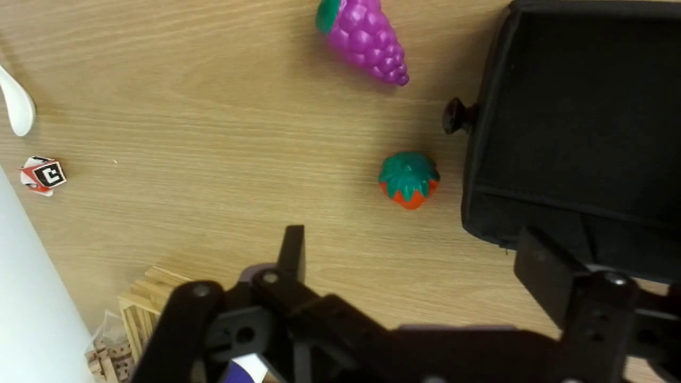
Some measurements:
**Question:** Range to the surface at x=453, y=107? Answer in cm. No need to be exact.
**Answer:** about 25 cm

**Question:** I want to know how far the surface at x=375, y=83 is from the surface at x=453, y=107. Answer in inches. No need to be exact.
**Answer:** about 3 in

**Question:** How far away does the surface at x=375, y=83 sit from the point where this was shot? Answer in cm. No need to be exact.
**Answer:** about 30 cm

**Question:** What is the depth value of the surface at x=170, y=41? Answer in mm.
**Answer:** about 347 mm

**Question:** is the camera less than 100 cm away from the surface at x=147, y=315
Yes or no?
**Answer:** yes

